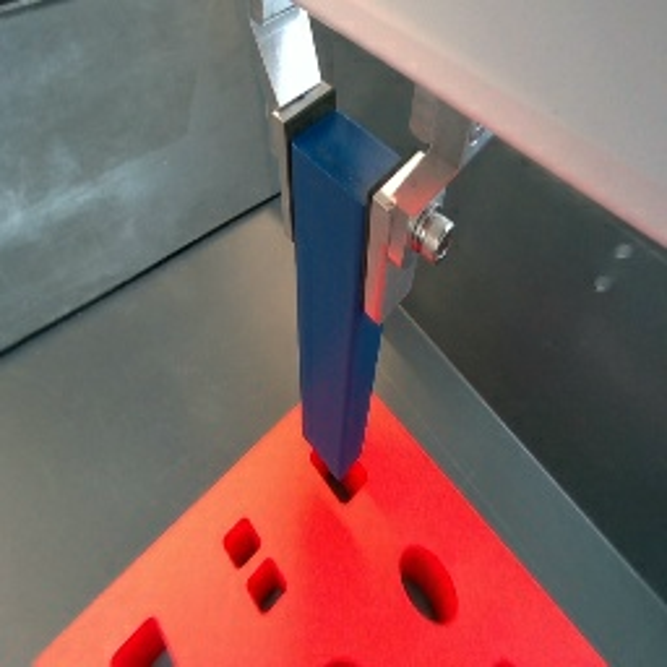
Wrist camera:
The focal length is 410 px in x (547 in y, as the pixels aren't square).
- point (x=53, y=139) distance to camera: 0.383 m
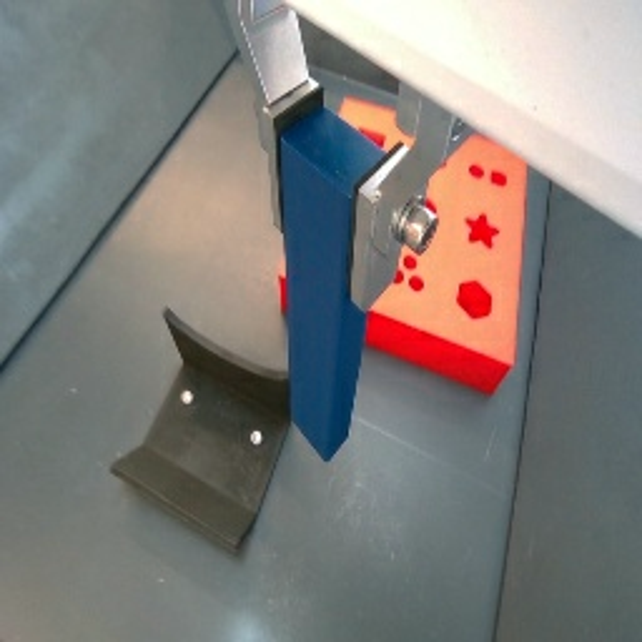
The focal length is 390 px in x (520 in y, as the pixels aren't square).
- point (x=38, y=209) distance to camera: 0.428 m
